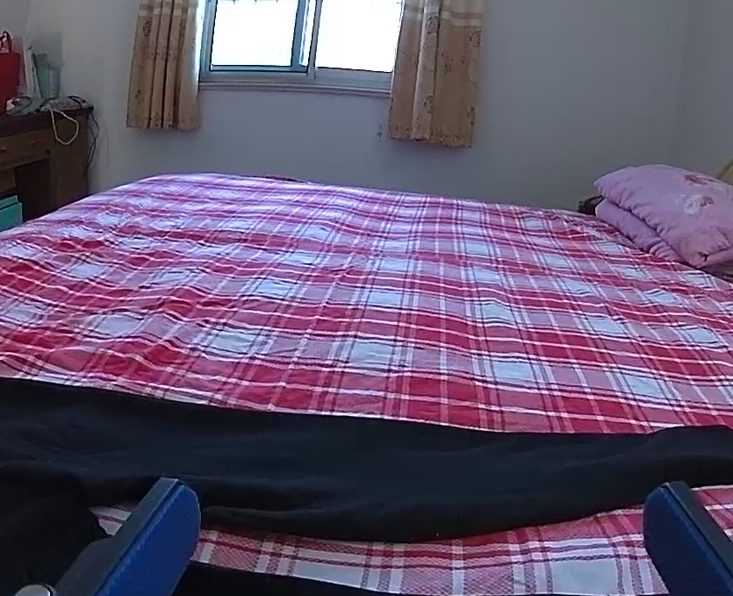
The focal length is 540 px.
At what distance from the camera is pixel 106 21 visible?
7.666 ft

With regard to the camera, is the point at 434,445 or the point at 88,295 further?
the point at 88,295

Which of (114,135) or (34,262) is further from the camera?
(114,135)

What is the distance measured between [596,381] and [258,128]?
2.230 m

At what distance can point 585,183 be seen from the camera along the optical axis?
2320 mm

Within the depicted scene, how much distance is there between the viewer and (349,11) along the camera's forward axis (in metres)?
2.306

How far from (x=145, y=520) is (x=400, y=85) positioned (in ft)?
7.680

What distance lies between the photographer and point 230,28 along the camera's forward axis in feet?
7.871

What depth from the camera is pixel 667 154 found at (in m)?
2.209

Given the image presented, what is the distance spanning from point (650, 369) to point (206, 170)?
2368mm

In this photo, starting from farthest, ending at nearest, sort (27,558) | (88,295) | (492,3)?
(492,3), (88,295), (27,558)

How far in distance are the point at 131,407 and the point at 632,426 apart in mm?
506

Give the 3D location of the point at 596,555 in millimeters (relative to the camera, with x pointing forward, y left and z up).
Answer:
(308, -152, -173)

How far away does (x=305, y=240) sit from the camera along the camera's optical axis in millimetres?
1047

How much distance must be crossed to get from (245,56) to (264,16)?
224 mm

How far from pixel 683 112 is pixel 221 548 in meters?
2.503

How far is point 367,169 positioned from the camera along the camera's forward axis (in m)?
2.458

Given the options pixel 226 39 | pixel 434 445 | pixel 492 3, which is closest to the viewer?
pixel 434 445

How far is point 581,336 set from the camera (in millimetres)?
710

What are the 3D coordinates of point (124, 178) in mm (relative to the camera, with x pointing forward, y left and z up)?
(2601, 1290, 637)

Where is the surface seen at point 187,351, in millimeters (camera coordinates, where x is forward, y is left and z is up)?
(590, 206, -59)

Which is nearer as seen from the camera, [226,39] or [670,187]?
[670,187]

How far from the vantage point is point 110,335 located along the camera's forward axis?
60.8 centimetres
